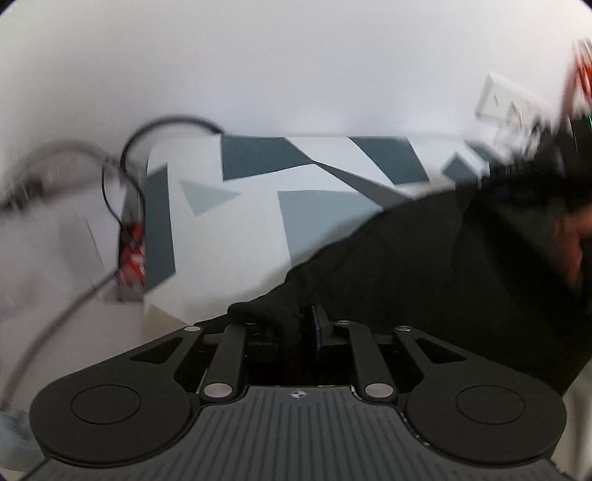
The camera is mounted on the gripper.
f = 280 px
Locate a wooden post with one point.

I don't see the wooden post anywhere in the frame.

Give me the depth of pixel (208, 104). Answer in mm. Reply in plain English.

278mm.

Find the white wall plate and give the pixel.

(507, 107)

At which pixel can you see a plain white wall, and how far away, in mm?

(296, 74), 284mm

